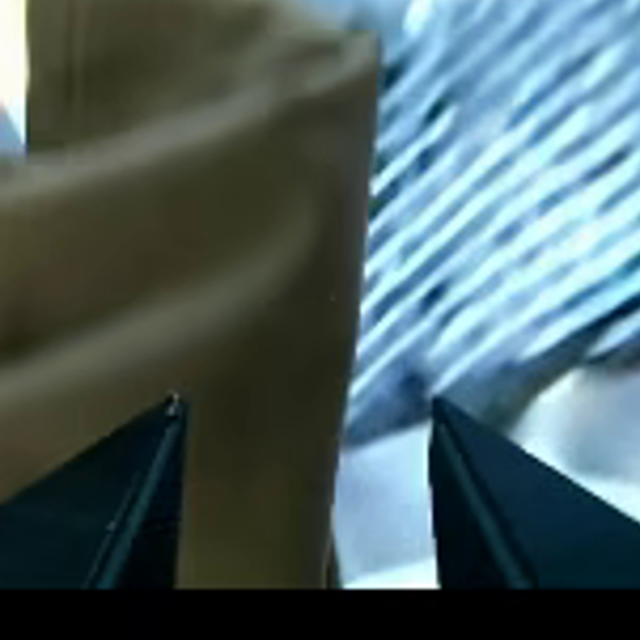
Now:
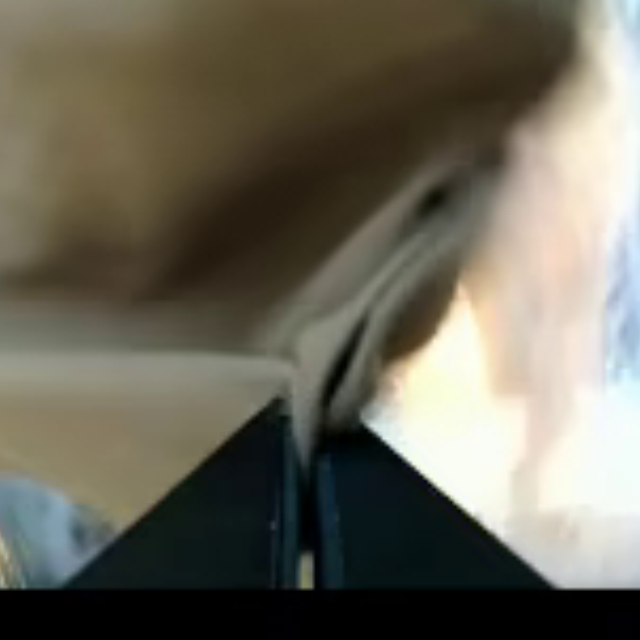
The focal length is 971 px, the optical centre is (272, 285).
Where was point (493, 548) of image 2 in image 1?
on the gripper
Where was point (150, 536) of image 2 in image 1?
on the gripper
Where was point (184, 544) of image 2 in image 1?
on the gripper
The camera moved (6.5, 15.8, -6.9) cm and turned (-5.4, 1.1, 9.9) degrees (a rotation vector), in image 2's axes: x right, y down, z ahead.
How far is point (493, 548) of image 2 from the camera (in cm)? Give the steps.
Match in image 1: it moves with the camera, so can't triangulate
Depth by eye: about 11.1 cm
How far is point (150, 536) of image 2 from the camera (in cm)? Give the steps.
Match in image 1: it moves with the camera, so can't triangulate
Depth by eye: about 11.2 cm
